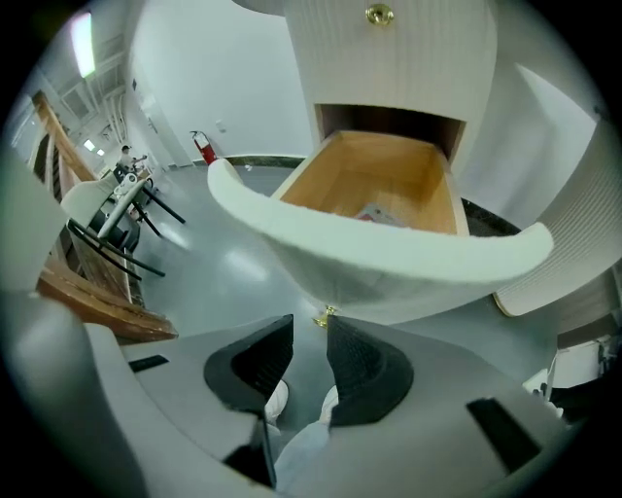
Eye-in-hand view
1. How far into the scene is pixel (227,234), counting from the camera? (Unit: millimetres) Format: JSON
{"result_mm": 775}
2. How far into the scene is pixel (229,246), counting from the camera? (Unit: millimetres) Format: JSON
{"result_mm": 726}
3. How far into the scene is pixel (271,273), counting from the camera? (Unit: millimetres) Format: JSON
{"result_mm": 598}
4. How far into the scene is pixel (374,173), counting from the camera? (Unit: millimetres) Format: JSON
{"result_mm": 328}
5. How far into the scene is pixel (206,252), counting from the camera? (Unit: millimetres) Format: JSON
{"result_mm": 744}
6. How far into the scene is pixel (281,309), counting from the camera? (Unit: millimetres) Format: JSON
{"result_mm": 512}
